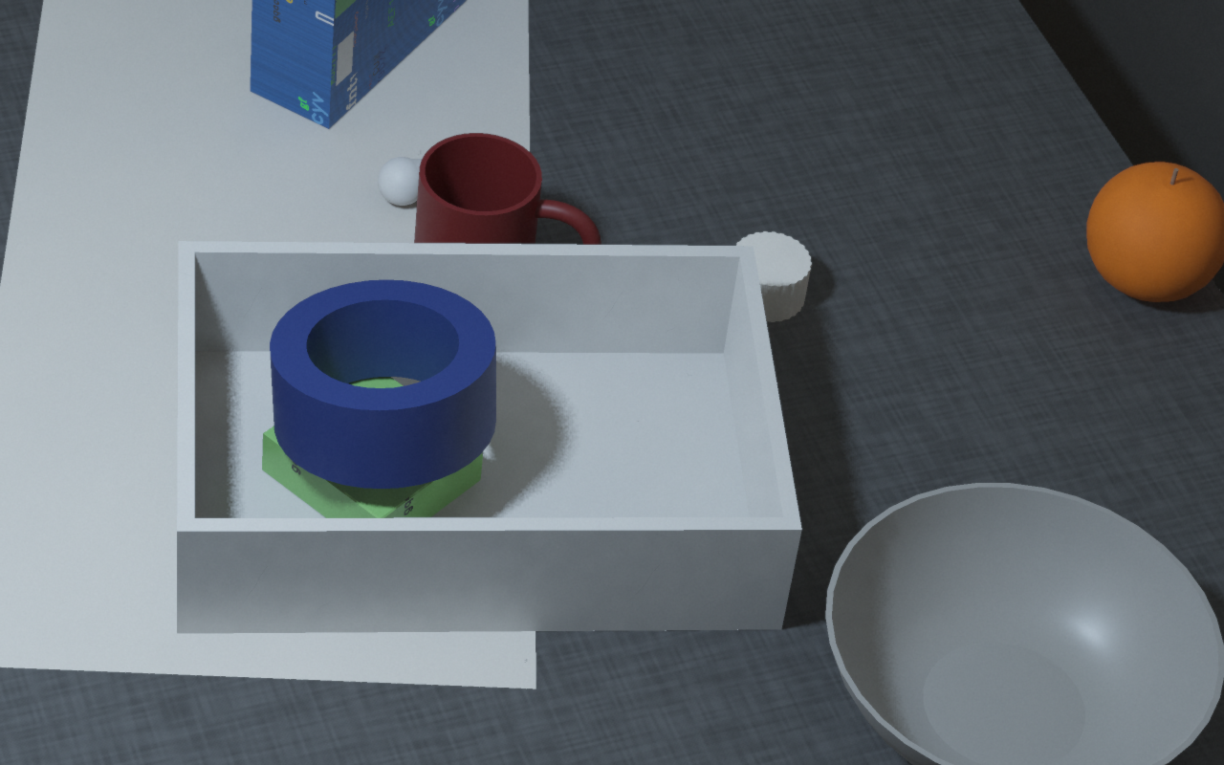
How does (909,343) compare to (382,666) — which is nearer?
(382,666)

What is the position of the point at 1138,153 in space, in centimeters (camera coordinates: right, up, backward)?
(34.3, 14.9, -214.7)

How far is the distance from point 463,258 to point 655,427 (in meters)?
0.136

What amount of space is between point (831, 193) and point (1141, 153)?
1.126 feet

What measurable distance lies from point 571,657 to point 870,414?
0.241m

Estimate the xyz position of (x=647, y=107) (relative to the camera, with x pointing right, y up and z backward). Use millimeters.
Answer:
(21, 160, -1919)

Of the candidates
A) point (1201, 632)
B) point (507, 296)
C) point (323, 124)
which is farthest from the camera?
point (323, 124)

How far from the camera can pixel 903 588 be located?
1.642m

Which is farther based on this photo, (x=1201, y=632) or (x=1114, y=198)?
(x=1114, y=198)

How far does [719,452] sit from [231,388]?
258mm

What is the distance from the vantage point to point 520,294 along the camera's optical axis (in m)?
1.732

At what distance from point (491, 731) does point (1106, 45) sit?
0.791 metres

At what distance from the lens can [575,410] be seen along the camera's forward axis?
1.737m

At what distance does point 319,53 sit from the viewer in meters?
1.844

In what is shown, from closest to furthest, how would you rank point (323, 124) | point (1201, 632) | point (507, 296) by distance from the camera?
1. point (1201, 632)
2. point (507, 296)
3. point (323, 124)

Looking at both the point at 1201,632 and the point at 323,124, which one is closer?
the point at 1201,632

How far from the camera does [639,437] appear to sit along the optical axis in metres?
1.728

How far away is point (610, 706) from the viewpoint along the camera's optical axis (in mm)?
1603

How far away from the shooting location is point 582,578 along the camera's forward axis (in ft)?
5.270

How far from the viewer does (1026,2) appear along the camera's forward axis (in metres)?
2.257

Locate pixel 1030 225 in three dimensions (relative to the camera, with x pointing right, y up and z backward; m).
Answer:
(0.239, 0.090, -1.879)

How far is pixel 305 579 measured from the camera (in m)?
1.589

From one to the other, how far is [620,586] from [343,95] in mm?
404
